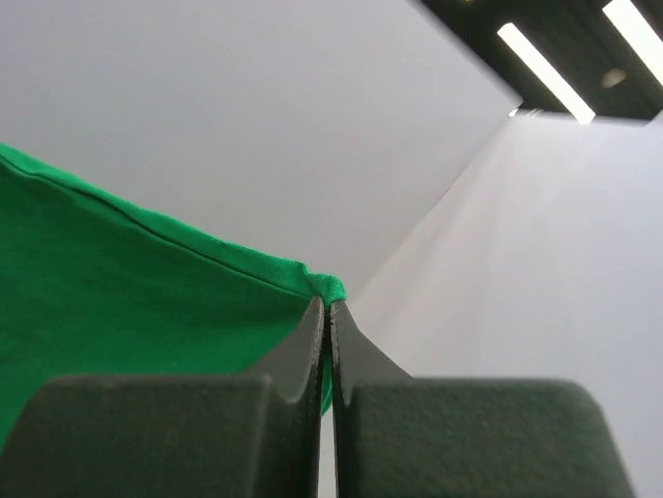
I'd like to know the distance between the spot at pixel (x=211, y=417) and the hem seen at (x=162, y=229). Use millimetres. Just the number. 158
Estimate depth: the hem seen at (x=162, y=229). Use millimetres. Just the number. 175
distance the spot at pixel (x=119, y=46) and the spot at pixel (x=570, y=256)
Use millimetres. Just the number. 759
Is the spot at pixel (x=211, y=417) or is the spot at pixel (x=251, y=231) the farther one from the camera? spot at pixel (x=251, y=231)
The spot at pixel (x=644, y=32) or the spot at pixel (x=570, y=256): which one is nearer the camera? spot at pixel (x=570, y=256)
